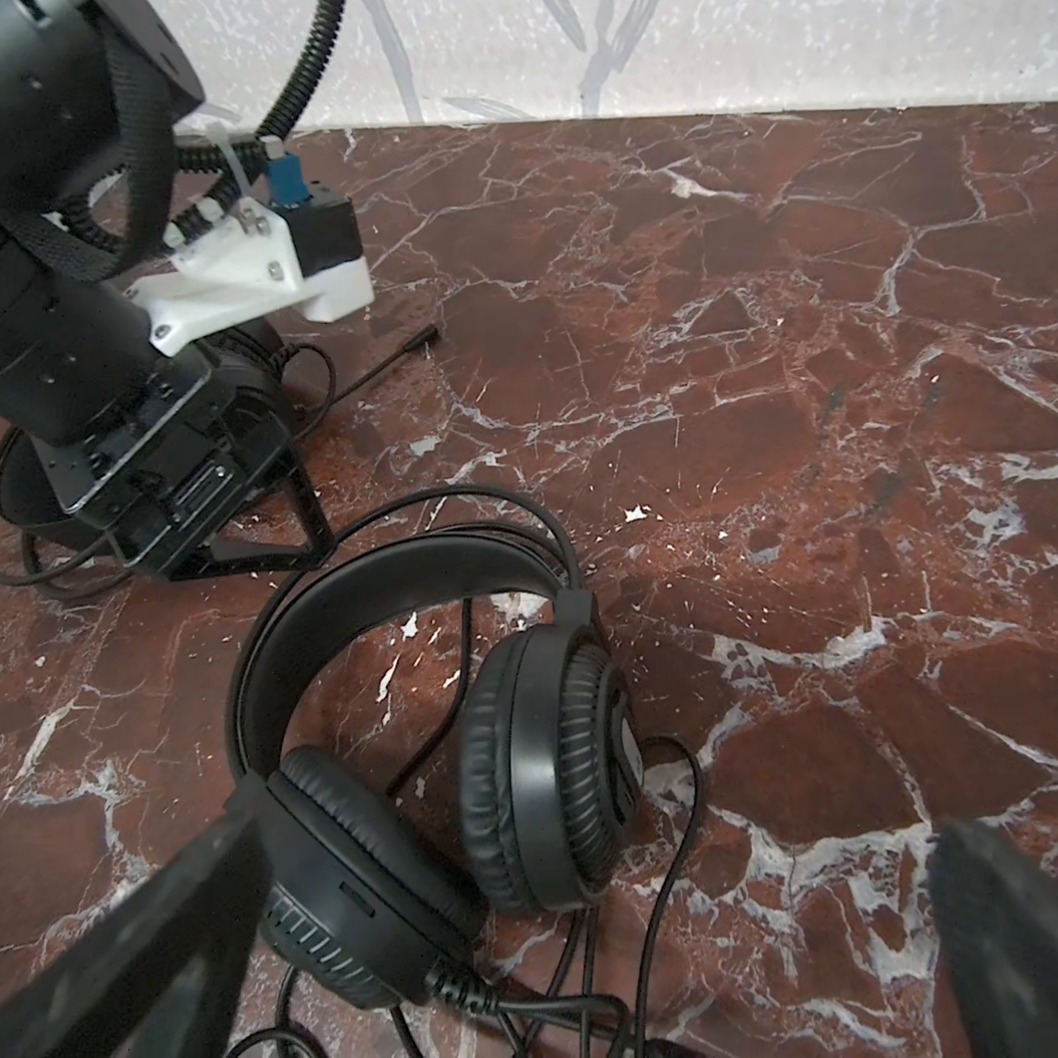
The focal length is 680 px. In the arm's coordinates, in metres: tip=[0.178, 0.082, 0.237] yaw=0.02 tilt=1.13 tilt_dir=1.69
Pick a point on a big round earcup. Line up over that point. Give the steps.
Big round earcup: at (596, 709)
Spot straight below the gripper: (699, 954)
Offset right in the image ≈ -0.025 m
Offset up in the image ≈ 0.067 m
Image right, in the arm's axes = (cos(yaw), sin(yaw)) = (cos(0.02), sin(0.02)) = (1.000, 0.020)
Image up, in the arm's axes = (-sin(yaw), cos(yaw)) = (-0.020, 1.000)
Move = offset right * image right + offset up * image up = -0.025 * (1.000, 0.020) + 0.067 * (-0.020, 1.000) = (-0.026, 0.067) m
Goal = tip + move = (0.178, 0.082) + (-0.026, 0.067) = (0.152, 0.149) m
Length of the move = sqrt((-0.026)^2 + 0.067^2) = 0.072 m
Lined up already (within 0.02 m)? 0.072 >= 0.02, so no
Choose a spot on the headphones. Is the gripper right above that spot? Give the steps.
Headphones: at (375, 914)
Spot straight below the gripper: (699, 954)
Offset right in the image ≈ -0.104 m
Offset up in the image ≈ 0.009 m
Image right, in the arm's axes = (cos(yaw), sin(yaw)) = (cos(0.02), sin(0.02)) = (1.000, 0.020)
Image up, in the arm's axes = (-sin(yaw), cos(yaw)) = (-0.020, 1.000)
Move = offset right * image right + offset up * image up = -0.104 * (1.000, 0.020) + 0.009 * (-0.020, 1.000) = (-0.104, 0.007) m
Goal = tip + move = (0.178, 0.082) + (-0.104, 0.007) = (0.074, 0.089) m
Length of the move = sqrt((-0.104)^2 + 0.007^2) = 0.104 m
Lined up (within 0.02 m)? 0.104 >= 0.02, so no
